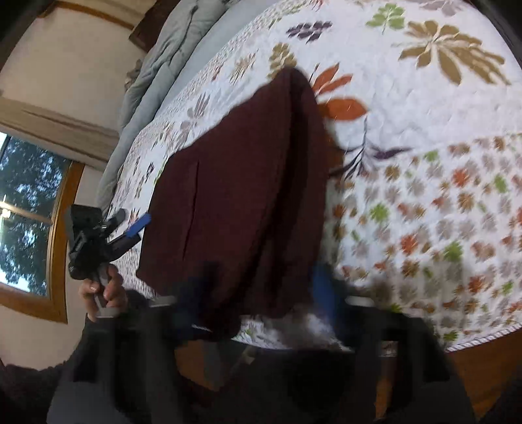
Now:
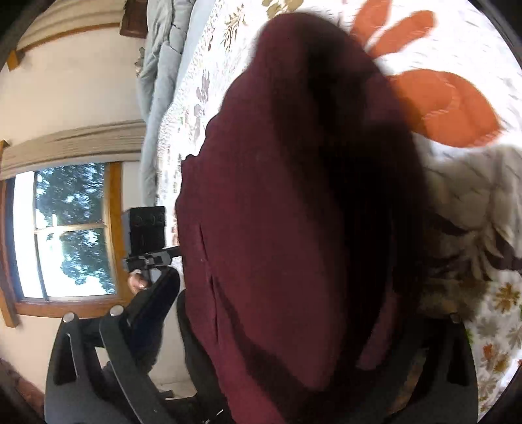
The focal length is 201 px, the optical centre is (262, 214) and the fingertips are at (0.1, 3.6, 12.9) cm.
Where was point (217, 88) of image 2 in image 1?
[216, 109]
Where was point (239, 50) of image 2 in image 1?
[242, 85]
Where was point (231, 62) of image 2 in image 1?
[234, 92]
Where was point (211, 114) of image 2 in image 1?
[207, 127]
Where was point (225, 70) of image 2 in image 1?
[226, 97]
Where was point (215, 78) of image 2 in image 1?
[215, 102]
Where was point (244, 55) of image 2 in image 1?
[246, 89]
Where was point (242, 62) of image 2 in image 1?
[244, 94]
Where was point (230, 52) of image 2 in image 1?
[234, 85]
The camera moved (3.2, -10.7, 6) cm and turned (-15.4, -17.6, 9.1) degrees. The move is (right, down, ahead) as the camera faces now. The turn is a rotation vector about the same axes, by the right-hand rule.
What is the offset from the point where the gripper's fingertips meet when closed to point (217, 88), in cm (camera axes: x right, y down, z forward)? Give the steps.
Match in image 1: (216, 109)
Lens distortion: large, but it mostly cancels out here
Corrected for the turn = (216, 109) rotated by (15.4, 17.6, -9.1) degrees = (253, 39)
Parallax in y = 39 - 88 = -49 px
Pixels from centre = 39 - 214 = -175 px
Depth = (focal length * move down - pixels from centre * move ahead) / parallax = (201 * (-10.7) - (-175) * 6) / (-49) = (-2150.7 - (-1050)) / (-49) = -1100.7 / (-49) = 22.5 cm
Right of the camera ≈ -6.0 cm
Down from the camera ≈ -16.9 cm
Offset = (right, down, depth) - fingertips = (-6.0, -16.9, 22.5) - (0.1, 3.6, 12.9) = (-6.1, -20.5, 9.6) cm
If I closed now, would that point be between the fingertips? no
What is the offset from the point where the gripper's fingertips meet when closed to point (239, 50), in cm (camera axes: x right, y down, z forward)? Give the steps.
Match in image 1: (242, 85)
Lens distortion: too large to triangulate
Estimated depth ≈ 16.9 cm
Right of the camera ≈ -2.6 cm
Down from the camera ≈ -18.6 cm
Offset = (right, down, depth) - fingertips = (-2.6, -18.6, 16.9) - (0.1, 3.6, 12.9) = (-2.7, -22.2, 4.0) cm
If I closed now, would that point be between the fingertips? no
